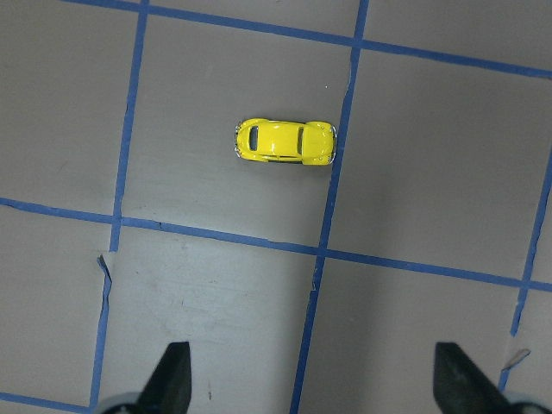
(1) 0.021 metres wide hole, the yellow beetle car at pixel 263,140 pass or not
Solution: no
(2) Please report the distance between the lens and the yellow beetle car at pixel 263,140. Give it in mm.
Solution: The yellow beetle car at pixel 263,140 sits about 423 millimetres away.
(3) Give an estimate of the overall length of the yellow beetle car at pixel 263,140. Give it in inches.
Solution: 4 inches.
